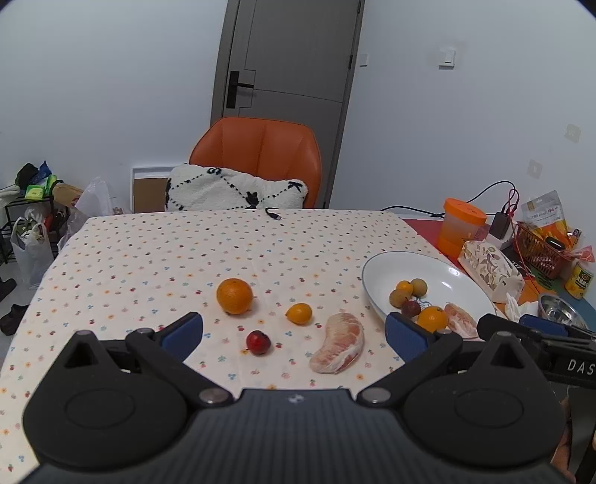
the surface at (129, 53) depth value = 107.8 cm
the surface at (206, 24) camera range = 115.0 cm
the surface at (382, 101) depth = 135.2 cm
